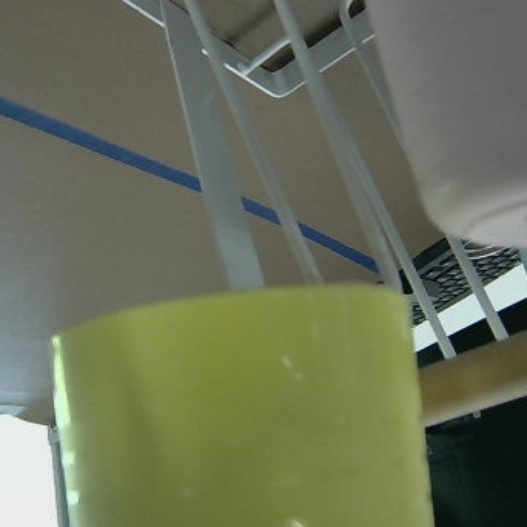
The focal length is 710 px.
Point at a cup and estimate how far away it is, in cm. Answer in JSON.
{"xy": [244, 453], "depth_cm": 8.8}
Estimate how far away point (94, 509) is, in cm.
9.8
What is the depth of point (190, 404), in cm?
9.1
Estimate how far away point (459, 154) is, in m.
0.114
